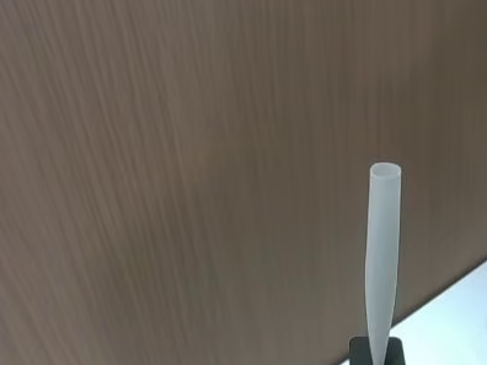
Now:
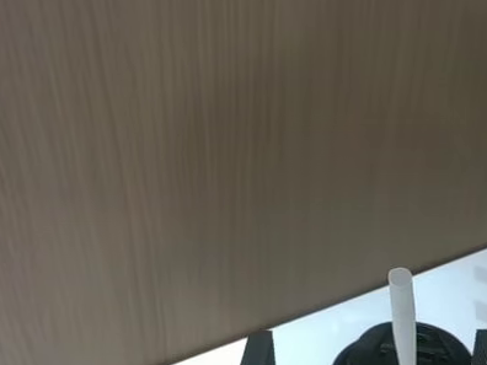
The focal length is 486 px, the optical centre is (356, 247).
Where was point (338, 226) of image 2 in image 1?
[290, 319]
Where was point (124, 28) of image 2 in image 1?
[12, 218]
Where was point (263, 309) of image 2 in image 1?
out of view
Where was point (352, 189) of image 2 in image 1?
[296, 282]
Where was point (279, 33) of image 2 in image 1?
[184, 167]
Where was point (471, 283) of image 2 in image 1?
[437, 333]
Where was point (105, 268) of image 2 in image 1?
out of view
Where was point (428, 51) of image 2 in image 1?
[347, 131]
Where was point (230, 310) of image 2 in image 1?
out of view
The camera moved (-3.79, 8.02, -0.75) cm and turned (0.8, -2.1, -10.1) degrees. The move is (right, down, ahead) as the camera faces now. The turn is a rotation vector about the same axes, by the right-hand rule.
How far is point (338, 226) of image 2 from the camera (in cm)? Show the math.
Same point in image 1: (290, 319)
Lens distortion: small
Corrected for the turn = (290, 319) rotated by (-0.8, 2.1, 10.1) degrees = (296, 314)
Disparity in y = 314 − 226 = 88 px
Pixels from centre = 314 − 247 = 67 px
Depth = (focal length × move down − pixels from centre × move ahead) ÷ disparity = (486 × 8.02 − 67 × (-0.75)) ÷ 88 = (3897.72 − (-50.25)) ÷ 88 = 3947.97 ÷ 88 = 44.9 cm
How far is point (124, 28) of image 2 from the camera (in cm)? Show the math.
Same point in image 1: (12, 218)
Lens distortion: too large to triangulate
Depth by eye ≈ 27.0 cm
